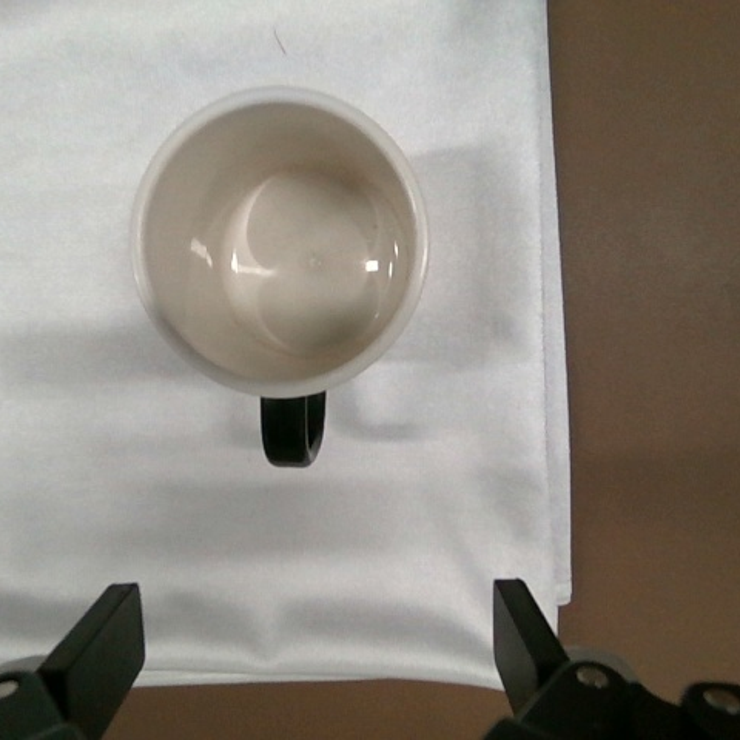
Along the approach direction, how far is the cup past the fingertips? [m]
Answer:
roughly 0.121 m
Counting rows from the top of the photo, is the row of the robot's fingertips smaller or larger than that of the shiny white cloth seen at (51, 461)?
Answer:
larger
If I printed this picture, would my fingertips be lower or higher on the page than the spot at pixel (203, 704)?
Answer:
higher
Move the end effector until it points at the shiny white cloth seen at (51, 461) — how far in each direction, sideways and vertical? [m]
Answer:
left: 0.135 m / up: 0.003 m
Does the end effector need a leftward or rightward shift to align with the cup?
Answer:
left
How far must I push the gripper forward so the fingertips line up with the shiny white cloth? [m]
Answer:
roughly 0.124 m
